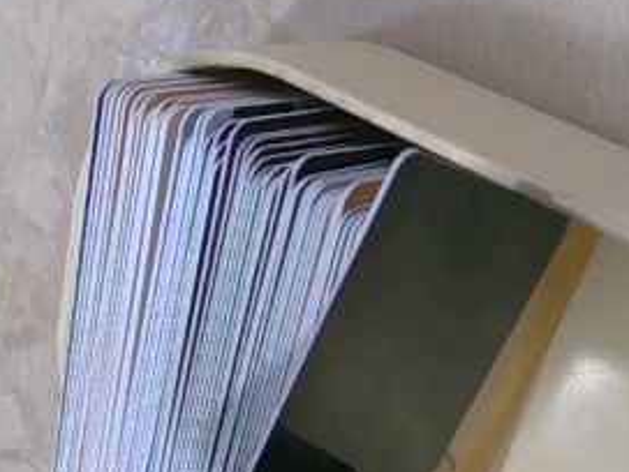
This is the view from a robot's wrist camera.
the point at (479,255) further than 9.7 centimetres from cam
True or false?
true
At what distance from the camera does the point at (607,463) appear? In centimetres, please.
18 centimetres
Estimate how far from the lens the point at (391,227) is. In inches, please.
5 inches
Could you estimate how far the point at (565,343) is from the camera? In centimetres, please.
18 centimetres
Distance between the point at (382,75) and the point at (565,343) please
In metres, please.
0.06 metres
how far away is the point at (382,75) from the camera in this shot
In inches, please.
6 inches
